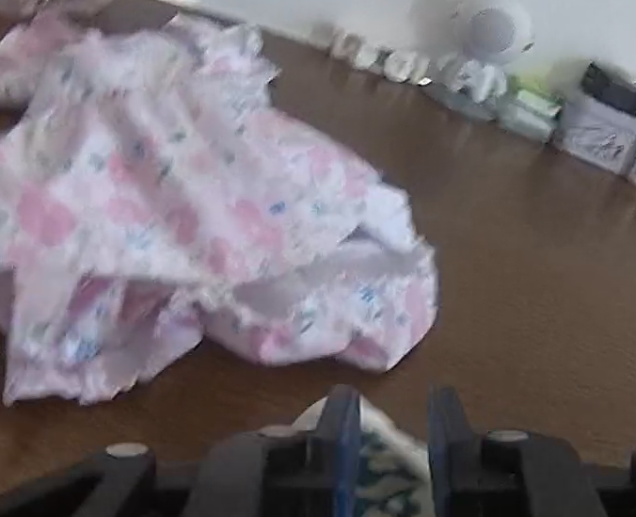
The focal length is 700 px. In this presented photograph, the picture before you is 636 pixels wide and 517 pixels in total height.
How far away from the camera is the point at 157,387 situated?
0.25m

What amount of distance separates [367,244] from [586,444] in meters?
0.14

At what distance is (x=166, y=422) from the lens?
0.24 metres

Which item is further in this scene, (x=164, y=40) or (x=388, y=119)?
(x=388, y=119)

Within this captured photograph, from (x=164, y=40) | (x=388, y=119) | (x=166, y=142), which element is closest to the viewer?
(x=166, y=142)

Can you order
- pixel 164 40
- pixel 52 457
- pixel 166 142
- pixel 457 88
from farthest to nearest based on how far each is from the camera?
pixel 457 88 > pixel 164 40 > pixel 166 142 > pixel 52 457

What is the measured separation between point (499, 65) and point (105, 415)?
23.60 inches

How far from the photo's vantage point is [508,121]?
716 mm

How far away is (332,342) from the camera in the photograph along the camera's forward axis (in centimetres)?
27.0

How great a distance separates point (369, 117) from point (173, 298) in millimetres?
386

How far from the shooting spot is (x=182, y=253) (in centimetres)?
25.6

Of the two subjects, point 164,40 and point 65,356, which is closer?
point 65,356

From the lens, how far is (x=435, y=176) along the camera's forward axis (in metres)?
0.53

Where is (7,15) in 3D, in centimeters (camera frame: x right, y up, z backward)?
(-26.8, 20.1, -52.7)

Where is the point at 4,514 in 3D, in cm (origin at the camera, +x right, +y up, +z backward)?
(-3.9, -3.1, -7.6)

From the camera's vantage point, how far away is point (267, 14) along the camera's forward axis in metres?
0.75

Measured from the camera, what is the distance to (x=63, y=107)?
0.29 m

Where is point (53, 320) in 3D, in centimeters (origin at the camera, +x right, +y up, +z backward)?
(-8.8, -2.1, -21.9)

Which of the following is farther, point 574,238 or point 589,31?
point 589,31

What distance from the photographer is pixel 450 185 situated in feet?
1.71

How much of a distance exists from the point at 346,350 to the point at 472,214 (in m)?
0.23

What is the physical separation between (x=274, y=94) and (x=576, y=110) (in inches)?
13.54

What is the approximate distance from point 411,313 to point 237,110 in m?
0.12
